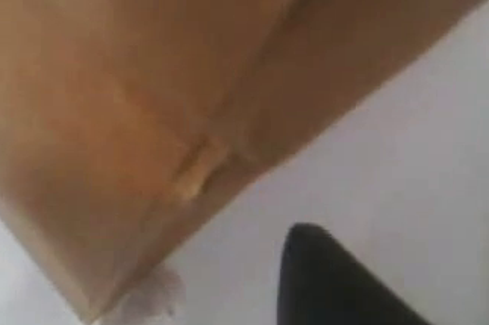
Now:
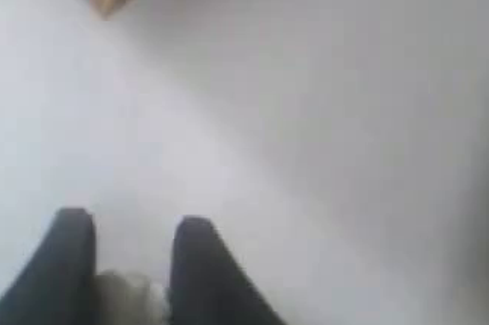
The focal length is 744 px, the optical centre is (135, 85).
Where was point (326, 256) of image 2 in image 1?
out of view
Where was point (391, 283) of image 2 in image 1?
out of view
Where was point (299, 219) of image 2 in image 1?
out of view
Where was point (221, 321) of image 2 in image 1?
on the gripper
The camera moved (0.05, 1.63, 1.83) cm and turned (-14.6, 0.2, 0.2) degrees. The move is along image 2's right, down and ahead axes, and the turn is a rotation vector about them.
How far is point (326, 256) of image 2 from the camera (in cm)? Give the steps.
Match in image 1: out of view, so can't triangulate
Estimated depth ≈ 13.6 cm
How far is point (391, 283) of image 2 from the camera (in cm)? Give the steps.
Match in image 1: out of view, so can't triangulate
Estimated depth ≈ 13.7 cm
